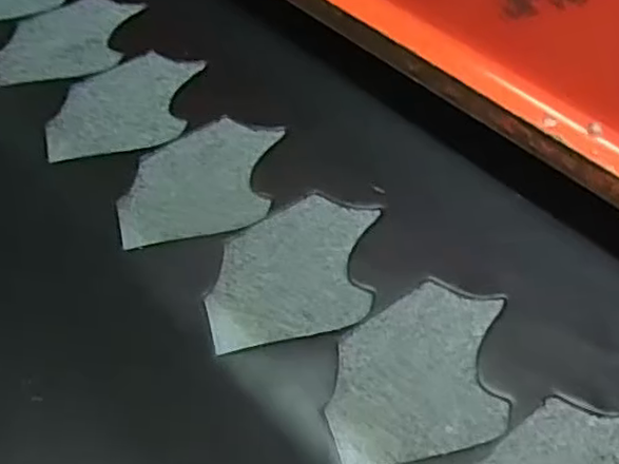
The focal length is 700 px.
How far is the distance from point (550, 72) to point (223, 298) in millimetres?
255

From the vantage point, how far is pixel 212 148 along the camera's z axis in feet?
1.743

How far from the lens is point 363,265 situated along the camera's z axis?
1.532 feet

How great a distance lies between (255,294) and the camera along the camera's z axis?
0.453 meters

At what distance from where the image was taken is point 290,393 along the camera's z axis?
1.347 ft

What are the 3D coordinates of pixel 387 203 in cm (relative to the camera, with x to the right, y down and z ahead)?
(5.5, -2.1, 49.6)

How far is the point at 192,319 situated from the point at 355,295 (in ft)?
0.344

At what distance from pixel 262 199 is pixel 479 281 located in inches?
6.35

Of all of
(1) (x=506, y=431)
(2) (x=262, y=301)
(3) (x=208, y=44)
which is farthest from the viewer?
(3) (x=208, y=44)

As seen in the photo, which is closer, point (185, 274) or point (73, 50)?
point (185, 274)

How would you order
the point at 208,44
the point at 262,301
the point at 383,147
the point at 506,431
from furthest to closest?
the point at 208,44 → the point at 383,147 → the point at 262,301 → the point at 506,431

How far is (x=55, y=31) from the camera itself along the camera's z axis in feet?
2.001

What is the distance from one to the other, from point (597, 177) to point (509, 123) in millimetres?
66

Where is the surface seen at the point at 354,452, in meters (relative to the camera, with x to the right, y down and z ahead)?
(0.025, 0.123, 0.390)

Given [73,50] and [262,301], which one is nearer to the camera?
[262,301]

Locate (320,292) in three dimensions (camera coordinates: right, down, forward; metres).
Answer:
(0.007, 0.039, 0.453)

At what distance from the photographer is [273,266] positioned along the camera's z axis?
467 millimetres

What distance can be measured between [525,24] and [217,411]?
304mm

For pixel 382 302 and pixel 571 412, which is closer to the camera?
pixel 571 412

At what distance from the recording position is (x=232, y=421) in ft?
1.319

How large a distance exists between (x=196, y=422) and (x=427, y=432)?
13.2 centimetres

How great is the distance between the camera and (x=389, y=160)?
51.1 centimetres

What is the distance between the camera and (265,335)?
0.432 meters
